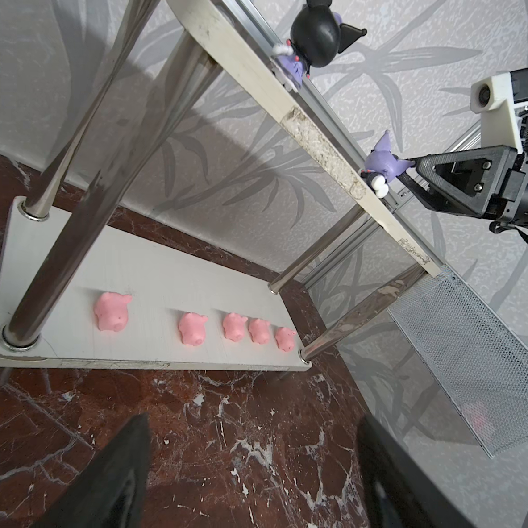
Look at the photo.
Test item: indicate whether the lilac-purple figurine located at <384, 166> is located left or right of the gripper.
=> right
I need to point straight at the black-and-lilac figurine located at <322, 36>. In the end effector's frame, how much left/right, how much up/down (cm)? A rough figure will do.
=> 5 right and 12 up
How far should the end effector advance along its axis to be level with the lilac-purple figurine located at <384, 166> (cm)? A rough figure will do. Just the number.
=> 26
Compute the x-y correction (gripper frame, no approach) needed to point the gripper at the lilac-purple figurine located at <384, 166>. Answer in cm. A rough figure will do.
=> 14 right and 3 up
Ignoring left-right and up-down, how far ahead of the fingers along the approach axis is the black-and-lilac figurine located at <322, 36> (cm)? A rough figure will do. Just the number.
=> 19
